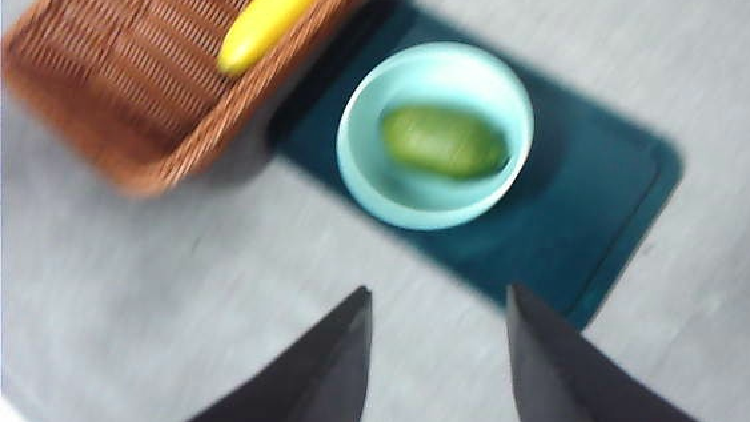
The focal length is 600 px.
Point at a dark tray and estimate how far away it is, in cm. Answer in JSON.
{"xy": [596, 181], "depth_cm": 41.2}
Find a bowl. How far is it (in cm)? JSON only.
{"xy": [454, 75], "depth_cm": 40.5}
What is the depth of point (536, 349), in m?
0.10
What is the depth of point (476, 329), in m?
0.39
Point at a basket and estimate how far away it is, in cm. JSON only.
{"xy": [111, 56], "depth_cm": 48.0}
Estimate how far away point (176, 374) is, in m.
0.41
